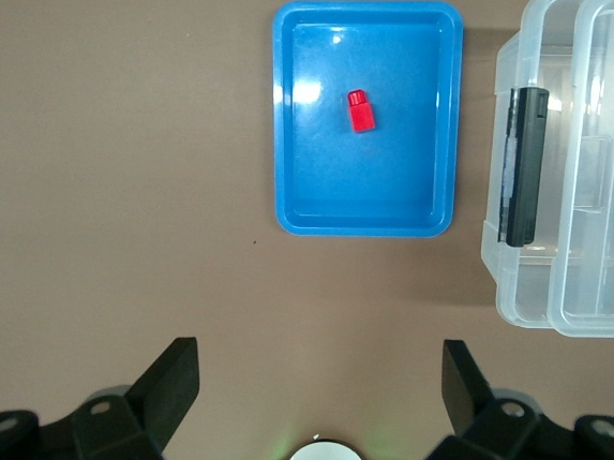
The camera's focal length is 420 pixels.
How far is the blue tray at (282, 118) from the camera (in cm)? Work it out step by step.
Real size ~ 33.5 cm
Edges: (367, 1), (367, 236)
Size in the image = 236 - 1 = 235 px
Distance = focal length * real size / size in the image = 420 * 33.5 / 235 = 59.9 cm
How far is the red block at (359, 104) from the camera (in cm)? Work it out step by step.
Real size ~ 6.0 cm
Edges: (356, 90), (365, 131)
Size in the image = sqrt((365 - 356)**2 + (131 - 90)**2) = 42 px
Distance = focal length * real size / size in the image = 420 * 6.0 / 42 = 60.0 cm
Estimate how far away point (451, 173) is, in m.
0.620
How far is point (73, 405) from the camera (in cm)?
72.5
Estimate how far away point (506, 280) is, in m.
0.499
